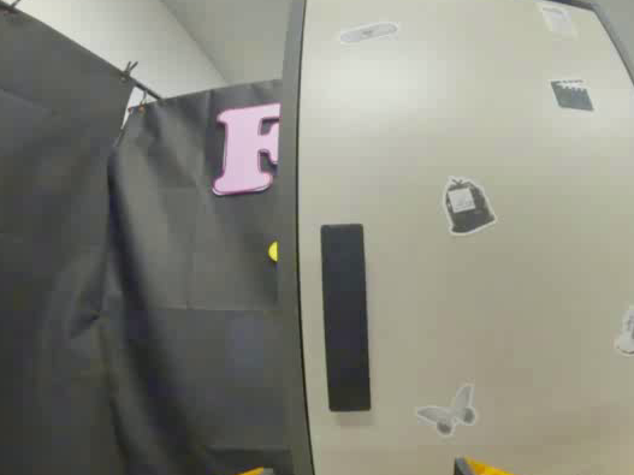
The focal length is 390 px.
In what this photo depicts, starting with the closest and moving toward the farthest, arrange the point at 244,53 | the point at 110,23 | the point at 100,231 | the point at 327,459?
the point at 327,459 → the point at 100,231 → the point at 110,23 → the point at 244,53

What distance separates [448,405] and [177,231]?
3.101 feet

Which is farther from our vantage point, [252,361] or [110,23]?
[110,23]

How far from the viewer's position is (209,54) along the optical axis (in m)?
2.64

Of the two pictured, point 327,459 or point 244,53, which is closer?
point 327,459

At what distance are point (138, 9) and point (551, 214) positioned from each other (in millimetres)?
2447

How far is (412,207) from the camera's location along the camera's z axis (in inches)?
11.92

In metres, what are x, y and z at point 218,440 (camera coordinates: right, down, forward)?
(-0.272, 0.588, 0.848)

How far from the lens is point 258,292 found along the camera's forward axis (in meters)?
1.00

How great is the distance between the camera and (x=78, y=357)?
2.690 feet

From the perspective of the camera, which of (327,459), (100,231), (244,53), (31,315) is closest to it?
(327,459)

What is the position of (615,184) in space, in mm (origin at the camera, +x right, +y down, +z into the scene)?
(279, -65, 282)

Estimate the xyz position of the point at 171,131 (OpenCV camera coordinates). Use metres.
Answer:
(-0.490, -0.405, 1.183)

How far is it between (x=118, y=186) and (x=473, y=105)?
3.526ft

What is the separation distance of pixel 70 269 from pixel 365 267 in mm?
925

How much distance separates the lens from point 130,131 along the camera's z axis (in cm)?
116.7

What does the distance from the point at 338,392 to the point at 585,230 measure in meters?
0.26

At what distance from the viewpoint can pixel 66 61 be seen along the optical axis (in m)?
0.93

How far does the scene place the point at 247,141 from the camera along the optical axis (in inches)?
45.99

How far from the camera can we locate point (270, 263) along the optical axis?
3.363 ft

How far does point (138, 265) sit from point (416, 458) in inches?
37.37

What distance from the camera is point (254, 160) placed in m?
1.15

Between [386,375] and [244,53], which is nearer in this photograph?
[386,375]
